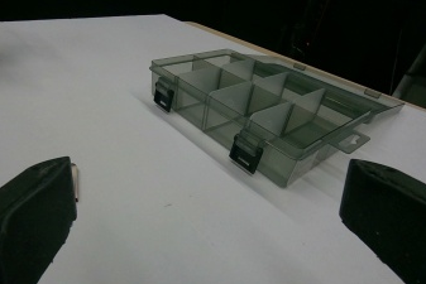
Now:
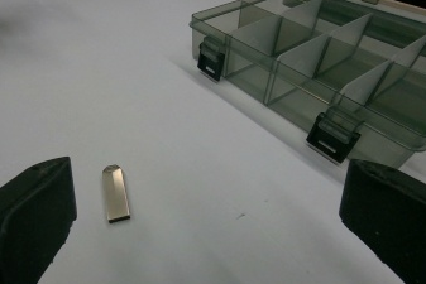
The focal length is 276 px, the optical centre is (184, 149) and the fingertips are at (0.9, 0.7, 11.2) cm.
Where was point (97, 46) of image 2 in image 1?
[72, 78]
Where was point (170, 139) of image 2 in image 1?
[121, 149]
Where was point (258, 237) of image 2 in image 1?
[179, 220]
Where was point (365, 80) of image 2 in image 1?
[273, 114]
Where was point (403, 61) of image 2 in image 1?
[306, 106]
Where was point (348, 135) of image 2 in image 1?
[253, 149]
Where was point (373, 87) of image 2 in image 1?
[283, 122]
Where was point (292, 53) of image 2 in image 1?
[222, 92]
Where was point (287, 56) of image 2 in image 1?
[217, 93]
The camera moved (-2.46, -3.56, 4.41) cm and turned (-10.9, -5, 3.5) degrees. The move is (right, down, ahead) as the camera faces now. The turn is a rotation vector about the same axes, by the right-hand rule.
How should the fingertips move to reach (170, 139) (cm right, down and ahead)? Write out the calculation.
In image 1: (121, 149)
Lens distortion: small
Corrected for the turn = (121, 149) rotated by (10.9, 5, -3.5) degrees = (144, 99)
Disparity in y = 99 − 139 = -40 px
Pixels from centre = 99 − 149 = -50 px
Depth = (focal length × move down − pixels from centre × move ahead) ÷ disparity = (276 × (-3.56) − (-50) × 4.41) ÷ (-40) = (-982.56 − (-220.5)) ÷ (-40) = -762.06 ÷ (-40) = 19.1 cm
Right of the camera = (x − centre x) × depth ÷ focal length = (170 − 184) × 19.1 ÷ 276 = -1.0 cm
Down from the camera = (y − centre y) × depth ÷ focal length = (139 − 149) × 19.1 ÷ 276 = -0.7 cm
Offset = (right, down, depth) − fingertips = (-1.0, -0.7, 19.1) − (0.9, 0.7, 11.2) = (-1.9, -1.4, 7.9) cm
Between the fingers? no
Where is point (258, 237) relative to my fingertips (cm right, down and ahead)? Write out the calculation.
In image 1: (179, 220)
Lens distortion: small
Corrected for the turn = (179, 220) rotated by (10.9, 5, -3.5) degrees = (206, 166)
Disparity in y = 166 − 237 = -71 px
Pixels from centre = 166 − 149 = 17 px
Depth = (focal length × move down − pixels from centre × move ahead) ÷ disparity = (276 × (-3.56) − 17 × 4.41) ÷ (-71) = (-982.56 − 74.97) ÷ (-71) = -1057.53 ÷ (-71) = 14.9 cm
Right of the camera = (x − centre x) × depth ÷ focal length = (258 − 184) × 14.9 ÷ 276 = 4.0 cm
Down from the camera = (y − centre y) × depth ÷ focal length = (237 − 149) × 14.9 ÷ 276 = 4.8 cm
Offset = (right, down, depth) − fingertips = (4.0, 4.8, 14.9) − (0.9, 0.7, 11.2) = (3.1, 4.1, 3.7) cm
Between the fingers? no
